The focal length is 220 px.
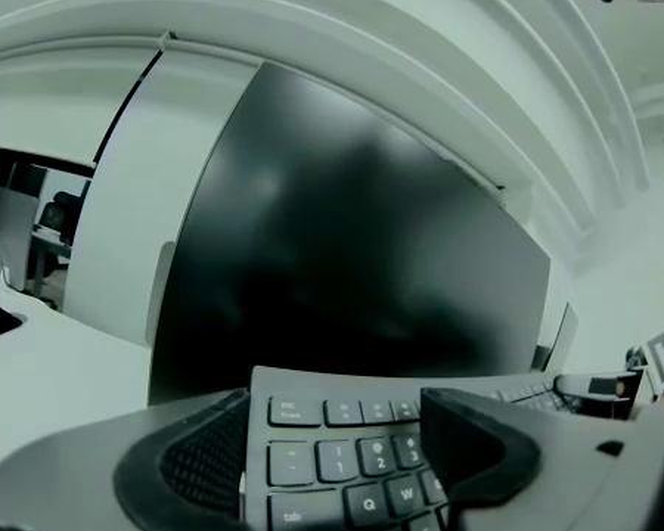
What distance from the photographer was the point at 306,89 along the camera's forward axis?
0.168m

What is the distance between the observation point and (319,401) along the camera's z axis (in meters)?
0.094

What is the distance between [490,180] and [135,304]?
1.703 metres

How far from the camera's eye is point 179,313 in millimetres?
136

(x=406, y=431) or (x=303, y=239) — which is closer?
(x=406, y=431)

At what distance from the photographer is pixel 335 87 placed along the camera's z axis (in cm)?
77.8

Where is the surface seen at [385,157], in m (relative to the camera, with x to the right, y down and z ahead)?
(0.049, -0.101, 0.193)

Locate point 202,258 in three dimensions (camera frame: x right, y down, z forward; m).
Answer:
(-0.089, -0.005, 0.142)

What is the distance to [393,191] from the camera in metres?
0.195

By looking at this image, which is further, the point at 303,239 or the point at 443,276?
the point at 443,276

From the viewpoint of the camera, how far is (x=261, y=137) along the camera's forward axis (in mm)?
156

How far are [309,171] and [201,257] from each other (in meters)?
0.101

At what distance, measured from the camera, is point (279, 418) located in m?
0.081

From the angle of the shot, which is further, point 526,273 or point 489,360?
point 526,273

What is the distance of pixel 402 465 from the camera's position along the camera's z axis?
7.6 cm

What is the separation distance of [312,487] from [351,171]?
204mm

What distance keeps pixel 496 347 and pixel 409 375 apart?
0.163 m

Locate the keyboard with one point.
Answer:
[365,486]
